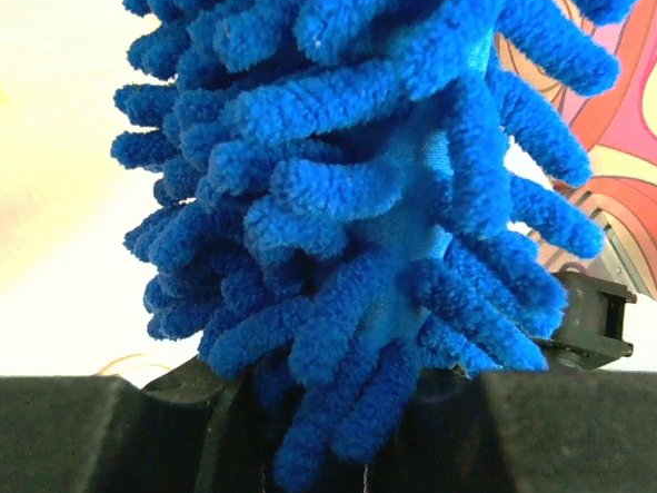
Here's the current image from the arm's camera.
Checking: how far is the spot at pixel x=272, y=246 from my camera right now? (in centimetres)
7.0 centimeters.
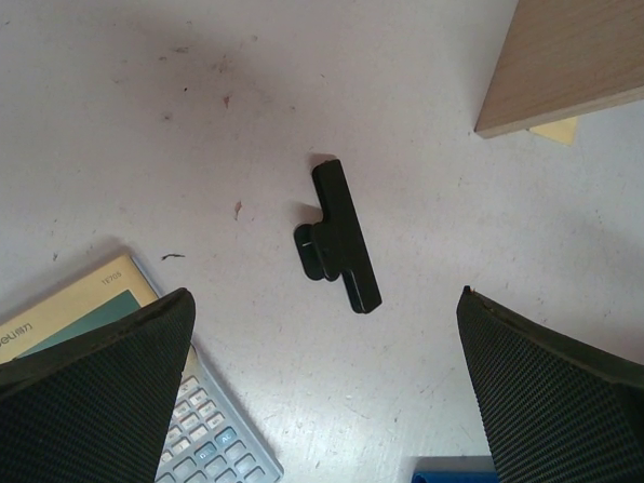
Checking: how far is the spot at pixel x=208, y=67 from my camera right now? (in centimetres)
24.2 centimeters.
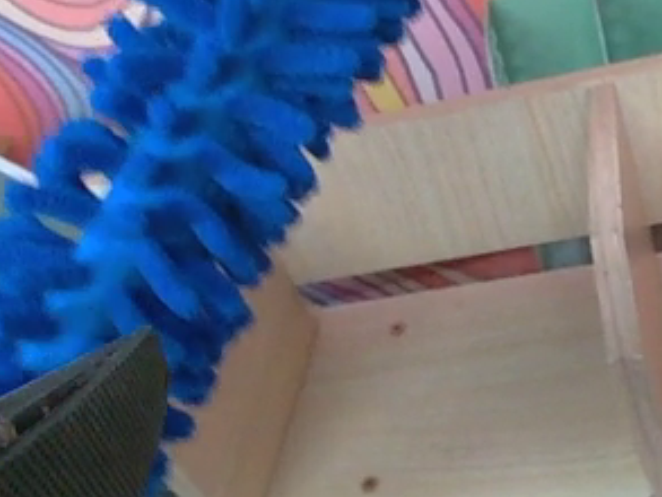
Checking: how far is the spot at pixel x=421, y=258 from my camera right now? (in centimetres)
44.9 centimeters.
